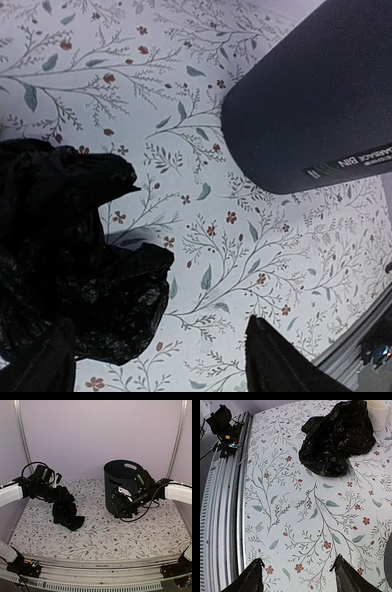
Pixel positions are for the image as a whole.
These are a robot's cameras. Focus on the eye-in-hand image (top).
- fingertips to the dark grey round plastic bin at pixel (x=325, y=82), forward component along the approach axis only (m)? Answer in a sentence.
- The forward distance from the fingertips along the tool axis to the dark grey round plastic bin at pixel (x=325, y=82) is 0.169 m.
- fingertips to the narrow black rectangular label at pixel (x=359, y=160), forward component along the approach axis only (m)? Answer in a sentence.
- The forward distance from the fingertips along the tool axis to the narrow black rectangular label at pixel (x=359, y=160) is 0.156 m.
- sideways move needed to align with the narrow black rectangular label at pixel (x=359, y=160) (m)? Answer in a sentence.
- I need to move sideways to line up with the narrow black rectangular label at pixel (x=359, y=160), and the move is 0.195 m right.
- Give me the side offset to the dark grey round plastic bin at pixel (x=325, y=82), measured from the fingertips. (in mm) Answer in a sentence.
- In the left-right direction, the dark grey round plastic bin at pixel (x=325, y=82) is displaced from the claw by 150 mm right.
